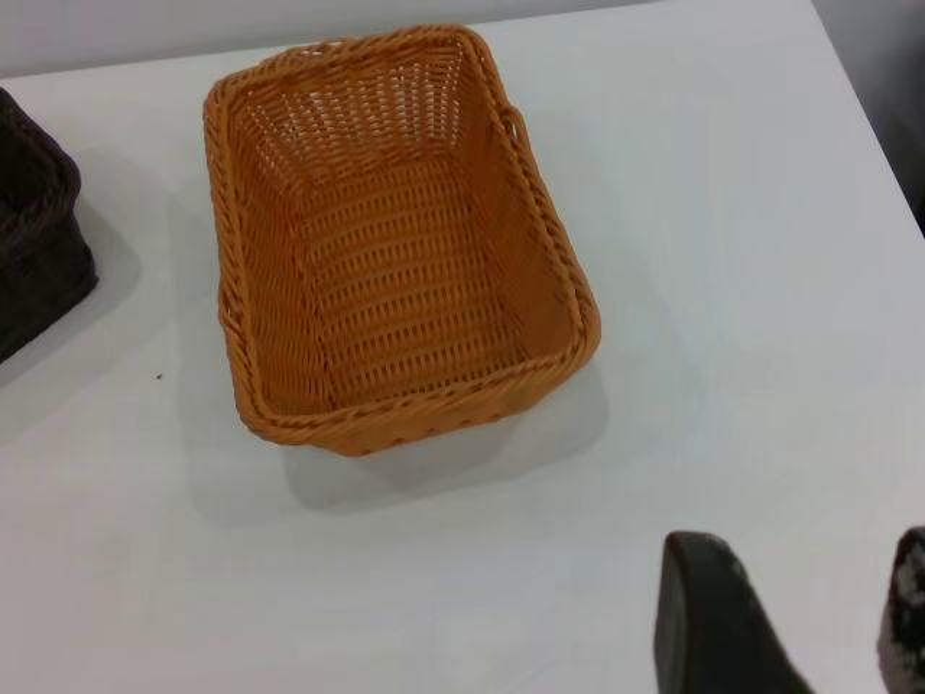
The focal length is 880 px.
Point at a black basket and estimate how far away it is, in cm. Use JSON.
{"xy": [36, 233], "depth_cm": 53.2}
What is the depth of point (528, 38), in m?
0.698
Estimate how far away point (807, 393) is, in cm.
51.9
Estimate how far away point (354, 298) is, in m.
0.577
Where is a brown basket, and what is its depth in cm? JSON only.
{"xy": [392, 239], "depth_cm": 60.0}
